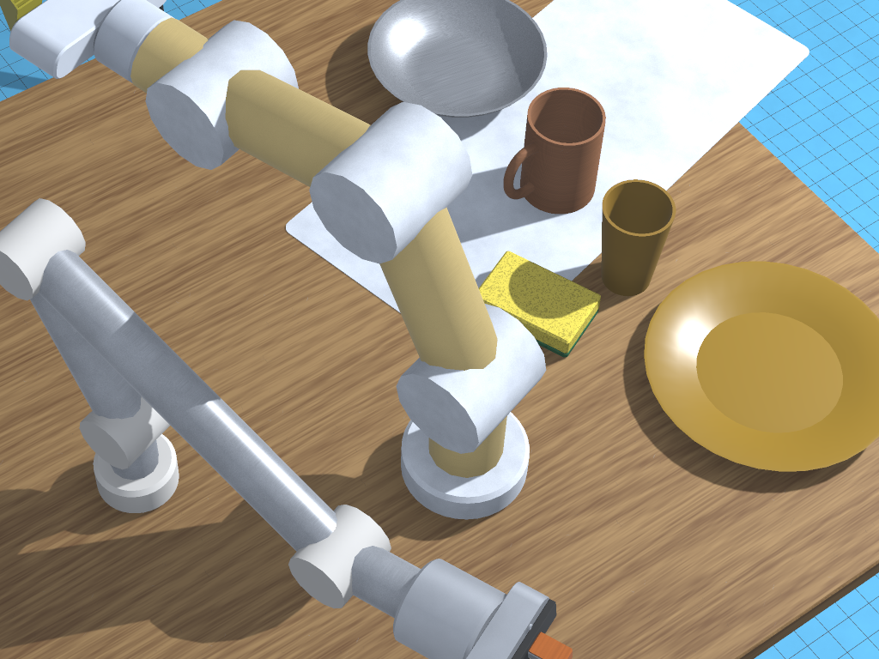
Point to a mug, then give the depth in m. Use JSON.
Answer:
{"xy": [557, 164], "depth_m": 1.788}

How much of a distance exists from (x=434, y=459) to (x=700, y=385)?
272mm

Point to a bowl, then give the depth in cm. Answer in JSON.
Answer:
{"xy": [457, 54], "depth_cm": 196.5}

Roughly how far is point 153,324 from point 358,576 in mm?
434

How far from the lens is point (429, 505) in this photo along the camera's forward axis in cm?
163.5

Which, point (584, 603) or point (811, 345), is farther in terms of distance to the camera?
point (811, 345)

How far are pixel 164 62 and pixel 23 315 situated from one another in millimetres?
344

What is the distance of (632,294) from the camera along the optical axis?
5.870 feet

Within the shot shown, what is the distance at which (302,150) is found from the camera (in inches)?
57.28

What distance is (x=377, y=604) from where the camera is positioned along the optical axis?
55.99 inches

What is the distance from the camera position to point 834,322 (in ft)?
5.803

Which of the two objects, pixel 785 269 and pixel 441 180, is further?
pixel 785 269

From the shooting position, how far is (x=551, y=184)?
181.3 centimetres

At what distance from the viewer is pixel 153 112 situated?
5.084ft

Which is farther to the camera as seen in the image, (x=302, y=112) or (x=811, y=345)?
(x=811, y=345)

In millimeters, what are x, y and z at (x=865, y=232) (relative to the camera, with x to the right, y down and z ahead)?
(666, -152, 2925)

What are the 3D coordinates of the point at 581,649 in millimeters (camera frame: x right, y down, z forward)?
(119, 268, 1570)

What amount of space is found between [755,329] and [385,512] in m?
0.402

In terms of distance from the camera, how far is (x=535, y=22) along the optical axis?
6.401ft
